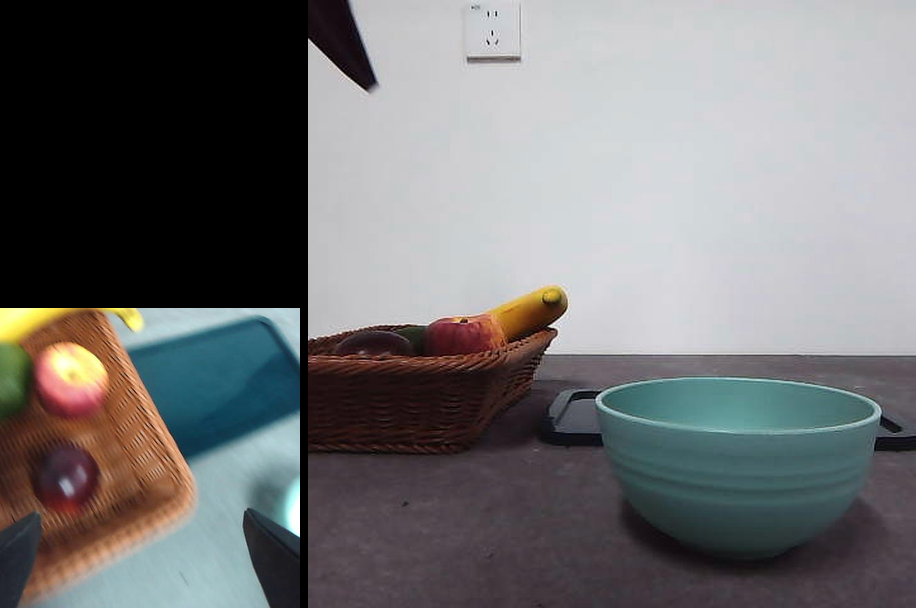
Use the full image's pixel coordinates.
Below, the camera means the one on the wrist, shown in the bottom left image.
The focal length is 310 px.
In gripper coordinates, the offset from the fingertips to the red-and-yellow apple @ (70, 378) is 6.9cm left, 2.6cm up and 19.2cm forward.
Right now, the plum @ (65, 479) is 15.7cm from the gripper tips.
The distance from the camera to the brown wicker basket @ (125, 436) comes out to 34.4cm.
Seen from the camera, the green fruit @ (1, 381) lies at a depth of 29.1cm.
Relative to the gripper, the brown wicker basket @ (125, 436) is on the left.
